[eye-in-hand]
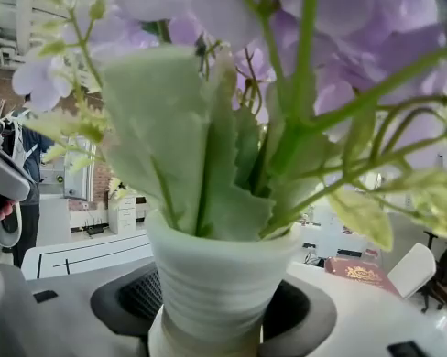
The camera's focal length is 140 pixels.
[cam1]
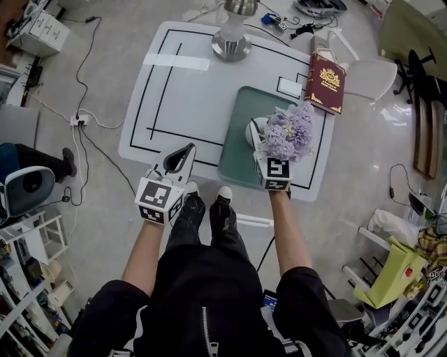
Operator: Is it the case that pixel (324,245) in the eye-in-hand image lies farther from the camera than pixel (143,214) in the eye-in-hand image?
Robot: no
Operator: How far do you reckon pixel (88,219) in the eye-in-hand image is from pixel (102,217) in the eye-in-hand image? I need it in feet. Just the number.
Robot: 0.8
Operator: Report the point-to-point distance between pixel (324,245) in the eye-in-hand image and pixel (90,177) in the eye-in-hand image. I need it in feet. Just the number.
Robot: 11.0
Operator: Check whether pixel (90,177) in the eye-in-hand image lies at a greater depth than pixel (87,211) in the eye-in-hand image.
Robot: no
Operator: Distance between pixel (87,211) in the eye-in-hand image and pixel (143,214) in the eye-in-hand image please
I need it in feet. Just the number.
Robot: 3.9
